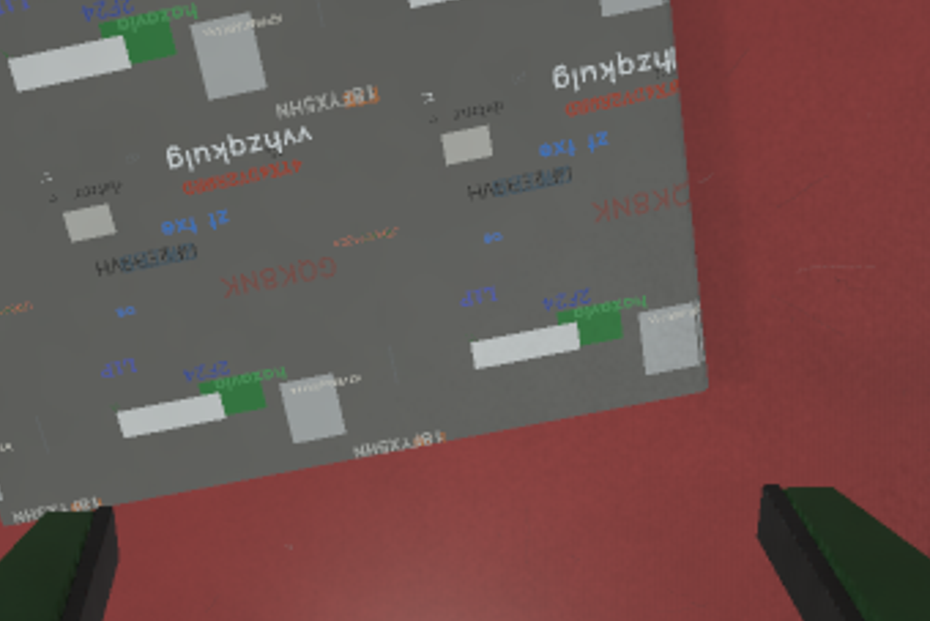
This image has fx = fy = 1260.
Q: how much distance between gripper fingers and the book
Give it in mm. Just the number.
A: 93
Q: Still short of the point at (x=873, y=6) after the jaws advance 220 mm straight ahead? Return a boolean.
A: false
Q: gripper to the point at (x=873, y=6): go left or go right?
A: right
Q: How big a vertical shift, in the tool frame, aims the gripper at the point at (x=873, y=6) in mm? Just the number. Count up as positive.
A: +46
